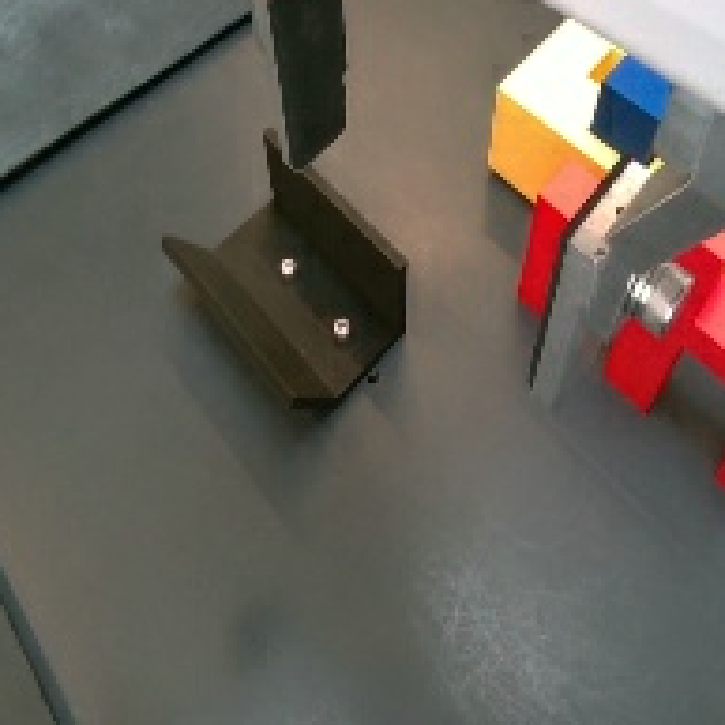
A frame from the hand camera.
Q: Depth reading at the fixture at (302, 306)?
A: About 364 mm.
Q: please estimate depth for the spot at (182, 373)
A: About 353 mm.
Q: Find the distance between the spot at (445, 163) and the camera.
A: About 419 mm.
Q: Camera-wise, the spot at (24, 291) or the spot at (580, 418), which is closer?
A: The spot at (580, 418).
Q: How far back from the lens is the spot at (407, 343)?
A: About 355 mm.
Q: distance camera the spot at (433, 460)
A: About 322 mm.
